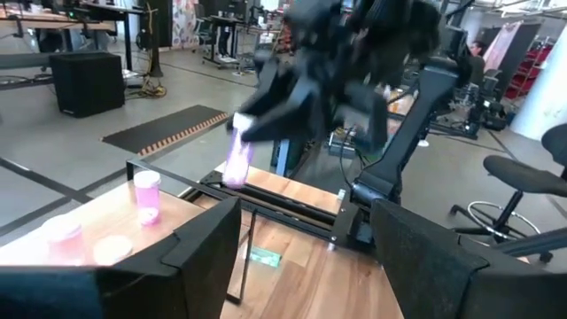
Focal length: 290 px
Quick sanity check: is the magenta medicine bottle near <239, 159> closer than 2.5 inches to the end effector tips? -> no
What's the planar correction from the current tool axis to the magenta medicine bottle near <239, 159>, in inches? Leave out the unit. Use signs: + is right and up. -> -2.0, -1.1
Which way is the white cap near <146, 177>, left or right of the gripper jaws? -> left
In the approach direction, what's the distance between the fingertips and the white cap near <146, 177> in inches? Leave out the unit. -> 8.1
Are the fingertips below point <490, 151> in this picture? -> yes
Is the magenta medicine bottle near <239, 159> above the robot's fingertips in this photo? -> yes
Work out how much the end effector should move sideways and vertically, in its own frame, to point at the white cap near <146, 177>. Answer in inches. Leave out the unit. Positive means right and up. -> -6.7, -2.9
